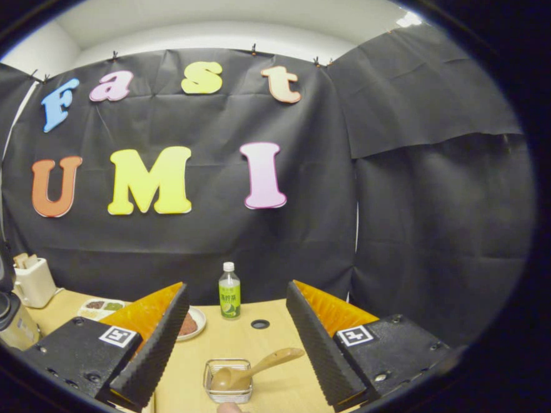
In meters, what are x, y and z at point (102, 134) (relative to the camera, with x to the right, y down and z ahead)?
(-0.742, -0.384, 0.597)

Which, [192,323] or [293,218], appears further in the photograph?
[293,218]

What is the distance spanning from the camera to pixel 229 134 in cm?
81.7

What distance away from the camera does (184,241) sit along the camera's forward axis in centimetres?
73.1

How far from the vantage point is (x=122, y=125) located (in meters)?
0.643

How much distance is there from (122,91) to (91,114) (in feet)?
0.682

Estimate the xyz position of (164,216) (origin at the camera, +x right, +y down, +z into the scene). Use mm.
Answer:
(-439, 46, 721)

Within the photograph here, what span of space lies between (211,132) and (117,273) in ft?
2.685

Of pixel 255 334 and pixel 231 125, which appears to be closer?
pixel 255 334

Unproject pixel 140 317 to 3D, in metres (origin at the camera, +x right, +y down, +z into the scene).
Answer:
(-0.073, 0.074, 0.080)

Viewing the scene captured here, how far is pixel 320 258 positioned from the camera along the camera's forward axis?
899mm

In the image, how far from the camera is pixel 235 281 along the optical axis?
54.4cm

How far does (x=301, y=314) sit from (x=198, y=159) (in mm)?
805

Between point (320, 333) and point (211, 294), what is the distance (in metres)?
0.812

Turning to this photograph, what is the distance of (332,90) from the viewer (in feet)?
3.107

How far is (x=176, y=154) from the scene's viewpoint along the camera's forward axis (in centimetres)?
75.1

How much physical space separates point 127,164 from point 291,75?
997 millimetres

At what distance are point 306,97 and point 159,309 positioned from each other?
1.113 m

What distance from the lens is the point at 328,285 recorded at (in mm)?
911

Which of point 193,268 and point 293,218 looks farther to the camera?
point 293,218

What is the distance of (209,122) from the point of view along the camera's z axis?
79.9cm
